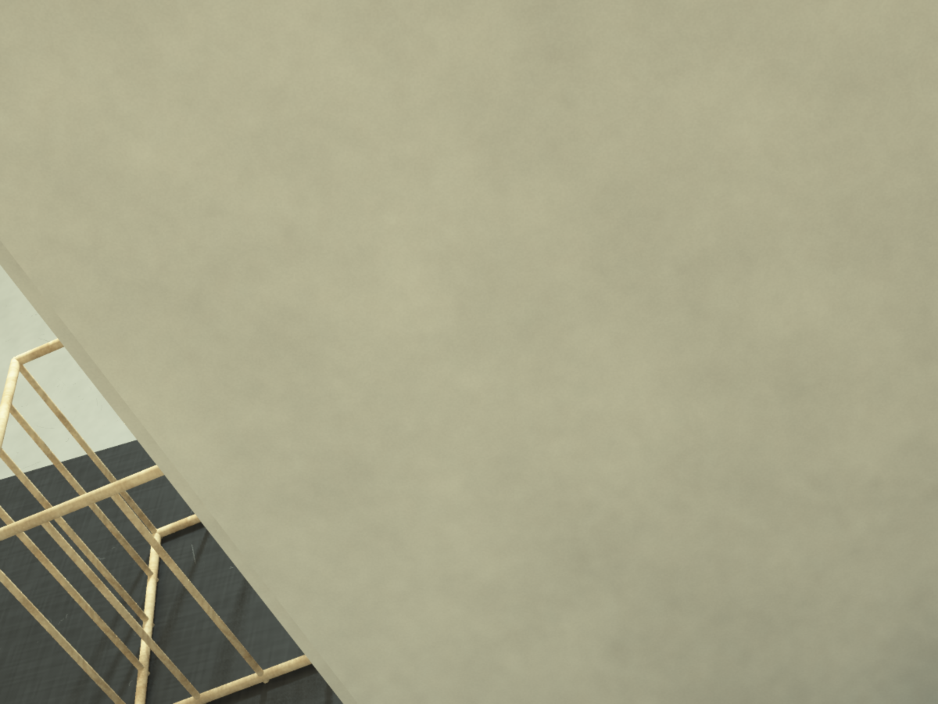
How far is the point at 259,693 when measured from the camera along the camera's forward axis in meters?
1.030

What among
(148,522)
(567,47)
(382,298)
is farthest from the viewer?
(148,522)

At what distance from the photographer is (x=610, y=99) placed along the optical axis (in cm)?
45.1

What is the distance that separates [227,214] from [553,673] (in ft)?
0.848

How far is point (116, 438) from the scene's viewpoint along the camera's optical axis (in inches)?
98.85

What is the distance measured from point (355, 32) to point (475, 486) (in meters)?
0.190

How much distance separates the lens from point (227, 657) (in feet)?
3.510

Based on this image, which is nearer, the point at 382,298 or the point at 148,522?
the point at 382,298

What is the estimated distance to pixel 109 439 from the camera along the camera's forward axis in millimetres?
2519

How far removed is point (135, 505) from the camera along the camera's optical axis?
1178 mm

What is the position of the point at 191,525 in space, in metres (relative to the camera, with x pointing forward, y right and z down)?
(1.194, -0.221, 0.138)

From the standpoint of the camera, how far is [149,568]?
1166 millimetres

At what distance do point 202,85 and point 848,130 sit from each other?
0.196 metres

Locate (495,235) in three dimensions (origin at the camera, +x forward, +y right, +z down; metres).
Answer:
(0.483, 0.009, -0.038)

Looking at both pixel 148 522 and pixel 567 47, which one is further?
pixel 148 522

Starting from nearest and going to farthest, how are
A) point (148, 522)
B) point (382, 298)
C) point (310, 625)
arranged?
point (382, 298), point (310, 625), point (148, 522)

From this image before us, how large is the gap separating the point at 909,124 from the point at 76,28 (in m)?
0.251

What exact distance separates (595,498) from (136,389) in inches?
6.80

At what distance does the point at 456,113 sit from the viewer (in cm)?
45.4

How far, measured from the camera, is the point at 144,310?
504 millimetres

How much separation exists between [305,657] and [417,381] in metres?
0.548

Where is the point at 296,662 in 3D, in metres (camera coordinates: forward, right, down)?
(1.026, -0.118, 0.213)
